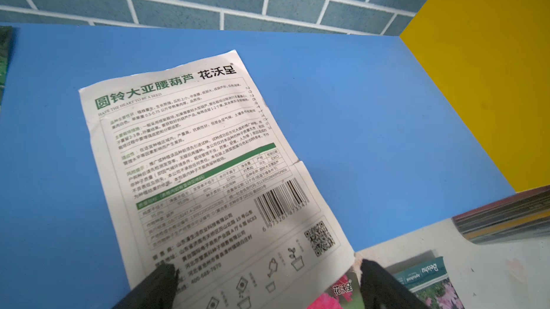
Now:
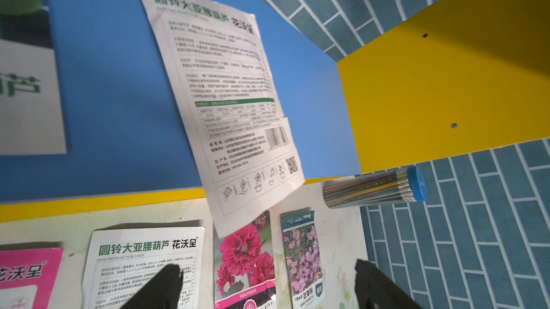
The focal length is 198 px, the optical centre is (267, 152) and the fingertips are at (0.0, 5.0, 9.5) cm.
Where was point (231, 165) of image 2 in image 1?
[190, 279]
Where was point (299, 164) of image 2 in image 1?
[338, 230]
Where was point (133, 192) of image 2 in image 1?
out of view
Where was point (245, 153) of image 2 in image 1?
[216, 250]
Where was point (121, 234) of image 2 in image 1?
out of view
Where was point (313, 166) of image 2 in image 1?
[377, 222]
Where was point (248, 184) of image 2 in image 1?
[223, 302]
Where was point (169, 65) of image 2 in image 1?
[105, 172]
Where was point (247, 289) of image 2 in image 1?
out of view
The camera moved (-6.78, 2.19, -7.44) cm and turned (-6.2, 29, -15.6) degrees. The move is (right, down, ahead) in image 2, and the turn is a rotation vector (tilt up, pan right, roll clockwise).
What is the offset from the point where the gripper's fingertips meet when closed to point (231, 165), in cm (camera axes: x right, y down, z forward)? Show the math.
Match in image 1: (190, 279)
Lens distortion: small
Corrected for the turn = (190, 279) rotated by (6.2, -29, 15.6) degrees = (-7, 253)
Disparity in x = -7 − 231 = -238 px
Pixels from centre = -7 − 267 = -274 px
Depth = (focal length × move right − pixels from centre × move ahead) / disparity = (198 × (-6.78) − (-274) × (-7.44)) / (-238) = (-1342.44 − 2038.56) / (-238) = -3381 / (-238) = 14.2 cm
Right of the camera = (x − centre x) × depth / focal length = (231 − 267) × 14.2 / 198 = -2.6 cm
Down from the camera = (y − centre y) × depth / focal length = (165 − 152) × 14.2 / 198 = 0.9 cm
From the fingertips = (right, down, depth) − fingertips = (-2.6, 0.9, 14.2) − (0.0, 5.0, 9.5) = (-2.6, -4.1, 4.7) cm
Between the fingers? no
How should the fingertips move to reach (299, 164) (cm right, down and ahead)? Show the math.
Match in image 1: (338, 230)
Lens distortion: small
Corrected for the turn = (338, 230) rotated by (6.2, -29, 15.6) degrees = (216, 206)
Disparity in x = 216 − 299 = -83 px
Pixels from centre = 216 − 267 = -51 px
Depth = (focal length × move right − pixels from centre × move ahead) / disparity = (198 × (-6.78) − (-51) × (-7.44)) / (-83) = (-1342.44 − 379.44) / (-83) = -1721.88 / (-83) = 20.7 cm
Right of the camera ≈ 3.4 cm
Down from the camera ≈ 1.1 cm
From the fingertips = (right, down, depth) − fingertips = (3.4, 1.1, 20.7) − (0.0, 5.0, 9.5) = (3.4, -3.9, 11.2) cm
Between the fingers? no
